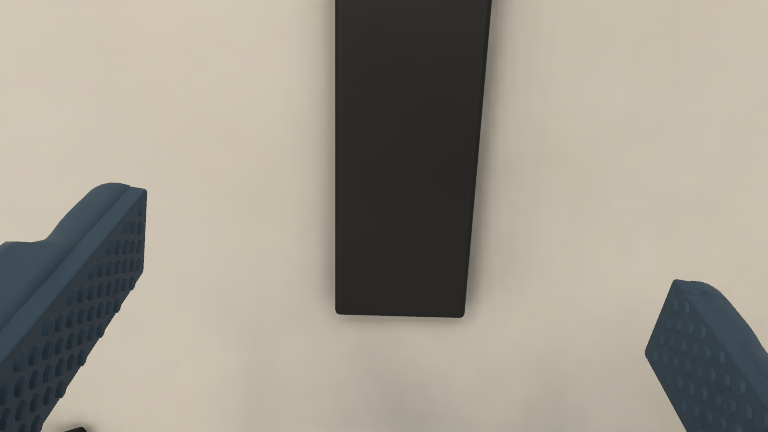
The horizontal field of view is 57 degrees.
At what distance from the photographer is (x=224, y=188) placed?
10.41 inches

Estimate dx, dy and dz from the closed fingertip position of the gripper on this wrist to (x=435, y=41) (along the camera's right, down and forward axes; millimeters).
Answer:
(12, -69, 78)

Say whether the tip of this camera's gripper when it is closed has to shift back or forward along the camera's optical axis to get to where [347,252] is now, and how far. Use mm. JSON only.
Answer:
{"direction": "forward", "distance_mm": 110}

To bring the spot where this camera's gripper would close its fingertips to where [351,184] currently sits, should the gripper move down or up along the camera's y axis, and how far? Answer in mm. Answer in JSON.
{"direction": "up", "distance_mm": 24}

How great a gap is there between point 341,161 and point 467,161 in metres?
0.044

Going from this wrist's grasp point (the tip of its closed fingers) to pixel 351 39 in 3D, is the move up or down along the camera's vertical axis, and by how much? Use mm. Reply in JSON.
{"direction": "up", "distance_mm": 70}

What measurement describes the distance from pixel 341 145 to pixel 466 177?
0.045 metres

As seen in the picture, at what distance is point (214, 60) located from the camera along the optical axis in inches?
9.64

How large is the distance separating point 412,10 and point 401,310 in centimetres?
11.1

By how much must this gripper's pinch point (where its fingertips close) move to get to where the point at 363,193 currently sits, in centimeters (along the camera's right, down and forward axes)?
(-1.2, -2.0, 10.0)

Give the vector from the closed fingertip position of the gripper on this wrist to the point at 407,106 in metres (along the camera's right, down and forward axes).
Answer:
(0.003, -0.049, 0.087)

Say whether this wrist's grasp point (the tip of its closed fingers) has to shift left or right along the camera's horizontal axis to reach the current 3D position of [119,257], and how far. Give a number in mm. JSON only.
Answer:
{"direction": "left", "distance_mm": 55}

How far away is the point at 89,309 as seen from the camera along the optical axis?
0.396ft

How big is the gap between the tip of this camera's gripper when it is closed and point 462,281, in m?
0.117

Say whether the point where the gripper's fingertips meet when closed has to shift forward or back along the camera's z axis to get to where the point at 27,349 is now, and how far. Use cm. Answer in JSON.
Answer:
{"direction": "back", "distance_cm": 5.4}

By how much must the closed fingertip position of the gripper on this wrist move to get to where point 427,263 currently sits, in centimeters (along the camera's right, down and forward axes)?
(1.1, 0.5, 11.1)

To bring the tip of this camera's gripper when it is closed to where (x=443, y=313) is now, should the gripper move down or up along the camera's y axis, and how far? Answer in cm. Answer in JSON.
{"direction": "down", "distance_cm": 2.5}

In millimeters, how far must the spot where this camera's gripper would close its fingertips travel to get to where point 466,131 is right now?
102

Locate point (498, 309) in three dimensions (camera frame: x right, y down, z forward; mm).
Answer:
(46, 38, 285)

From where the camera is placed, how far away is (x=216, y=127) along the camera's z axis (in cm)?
25.5
